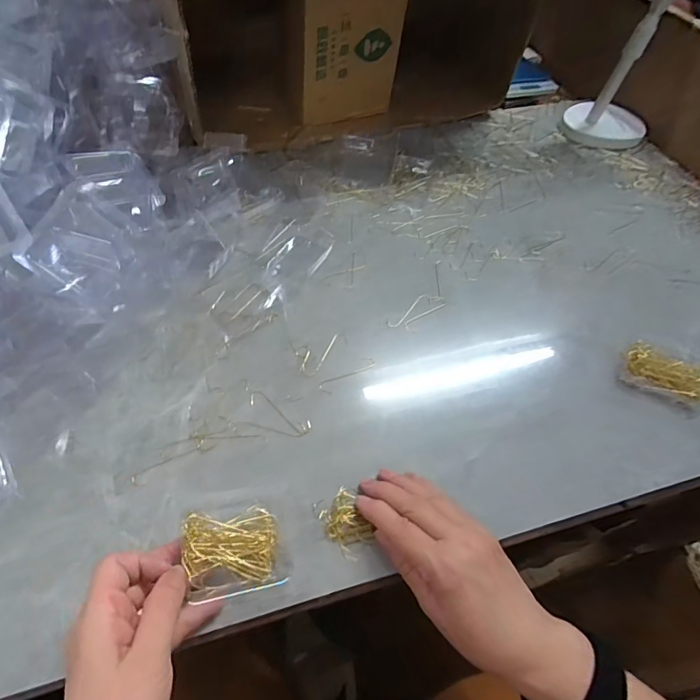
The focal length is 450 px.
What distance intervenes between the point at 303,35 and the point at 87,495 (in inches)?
24.40

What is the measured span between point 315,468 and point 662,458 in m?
0.31

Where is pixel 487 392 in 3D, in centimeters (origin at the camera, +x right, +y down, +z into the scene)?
(12.8, 4.0, 46.0)

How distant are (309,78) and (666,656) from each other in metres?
0.80

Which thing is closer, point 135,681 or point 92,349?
point 135,681

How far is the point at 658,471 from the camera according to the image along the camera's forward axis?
17.04 inches

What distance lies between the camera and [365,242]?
0.57m

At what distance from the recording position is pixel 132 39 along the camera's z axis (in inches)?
20.31

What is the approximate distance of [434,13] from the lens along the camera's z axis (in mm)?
753

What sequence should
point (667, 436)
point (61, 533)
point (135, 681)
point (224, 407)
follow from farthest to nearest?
point (667, 436) → point (224, 407) → point (61, 533) → point (135, 681)

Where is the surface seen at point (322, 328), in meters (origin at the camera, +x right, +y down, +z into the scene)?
(-0.032, -0.023, 0.476)

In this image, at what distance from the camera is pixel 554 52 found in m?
0.94

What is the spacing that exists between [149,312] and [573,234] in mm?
526

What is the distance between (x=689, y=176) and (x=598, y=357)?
18.33 inches

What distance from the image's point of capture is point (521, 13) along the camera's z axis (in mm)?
691

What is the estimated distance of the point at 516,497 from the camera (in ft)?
1.32

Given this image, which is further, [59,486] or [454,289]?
[454,289]

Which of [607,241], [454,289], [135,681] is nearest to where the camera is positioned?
[135,681]

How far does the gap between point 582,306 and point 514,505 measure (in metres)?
0.26

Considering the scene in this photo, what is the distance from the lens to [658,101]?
33.32 inches

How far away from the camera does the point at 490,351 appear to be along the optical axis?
1.640ft

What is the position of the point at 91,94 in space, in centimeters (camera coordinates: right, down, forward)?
(-30.6, -30.2, 49.5)

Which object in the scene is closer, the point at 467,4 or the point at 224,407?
the point at 224,407
